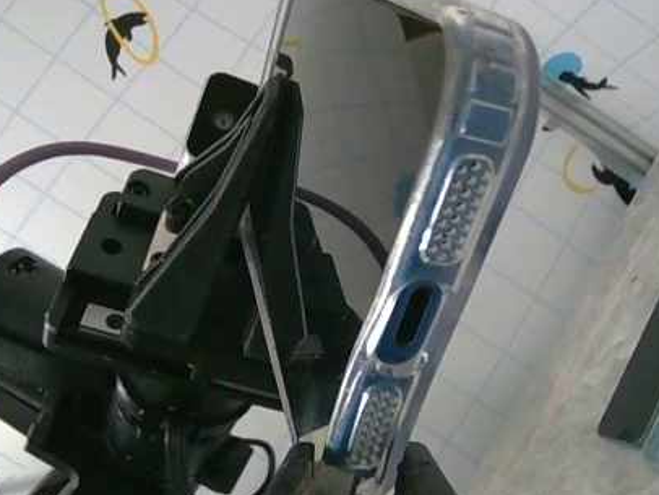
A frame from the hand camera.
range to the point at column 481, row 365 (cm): 81.1
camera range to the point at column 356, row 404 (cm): 8.0
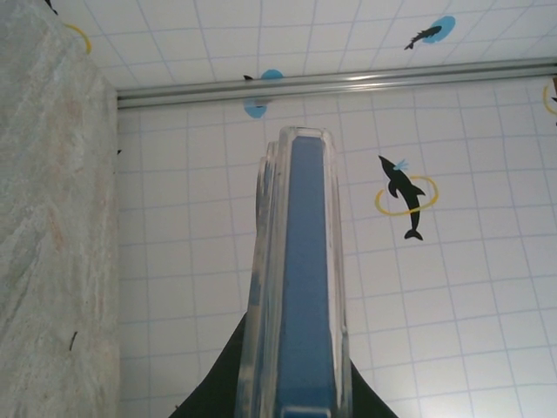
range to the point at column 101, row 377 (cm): 49.0
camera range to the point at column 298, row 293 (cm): 6.1
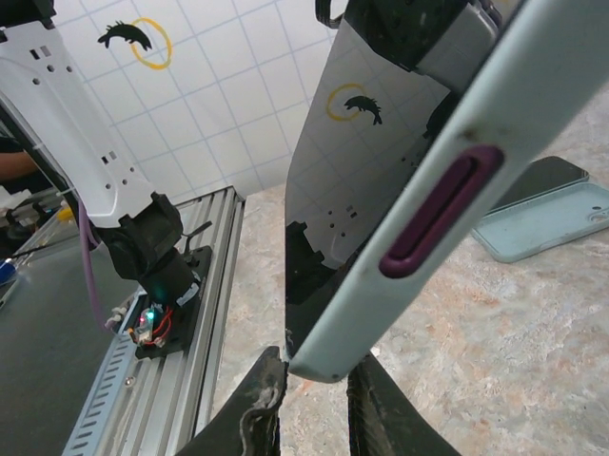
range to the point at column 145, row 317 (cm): 46.1
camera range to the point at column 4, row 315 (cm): 64.1
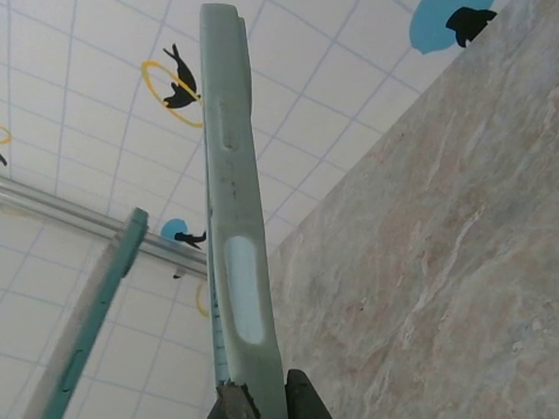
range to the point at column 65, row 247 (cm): 75.6
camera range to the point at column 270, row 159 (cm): 62.9
